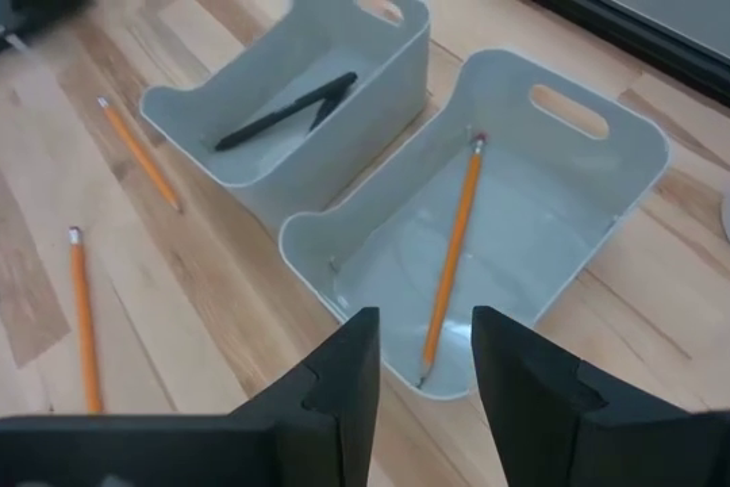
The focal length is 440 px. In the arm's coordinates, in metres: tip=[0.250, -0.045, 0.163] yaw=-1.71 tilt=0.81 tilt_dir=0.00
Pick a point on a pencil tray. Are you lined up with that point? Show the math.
Pencil tray: pixel (294, 167)
Spot straight below the gripper: (445, 402)
Gap right in the picture: about -0.087 m
Gap up in the picture: about 0.138 m
Picture right, in the arm's axes = (cos(yaw), sin(yaw)) = (cos(-1.71), sin(-1.71)) = (-0.139, -0.990)
Picture up, in the arm's axes = (-sin(yaw), cos(yaw)) = (0.990, -0.139)
Move = gap right * picture right + gap up * picture up = -0.087 * (-0.139, -0.990) + 0.138 * (0.990, -0.139) = (0.149, 0.067) m
Target = tip + move = (0.250, -0.045) + (0.149, 0.067) = (0.399, 0.022) m
Distance to move = sqrt(0.149^2 + 0.067^2) = 0.163 m
Lined up (within 0.02 m)? 0.163 >= 0.02, so no
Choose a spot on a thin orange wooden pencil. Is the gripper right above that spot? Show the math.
Thin orange wooden pencil: pixel (77, 250)
Spot straight below the gripper: (445, 402)
Gap right in the picture: about -0.298 m
Gap up in the picture: about 0.124 m
Picture right, in the arm's axes = (cos(yaw), sin(yaw)) = (cos(-1.71), sin(-1.71)) = (-0.139, -0.990)
Picture up, in the arm's axes = (-sin(yaw), cos(yaw)) = (0.990, -0.139)
Move = gap right * picture right + gap up * picture up = -0.298 * (-0.139, -0.990) + 0.124 * (0.990, -0.139) = (0.164, 0.278) m
Target = tip + move = (0.250, -0.045) + (0.164, 0.278) = (0.414, 0.233) m
Distance to move = sqrt(0.164^2 + 0.278^2) = 0.323 m
Lined up (within 0.02 m)? 0.323 >= 0.02, so no
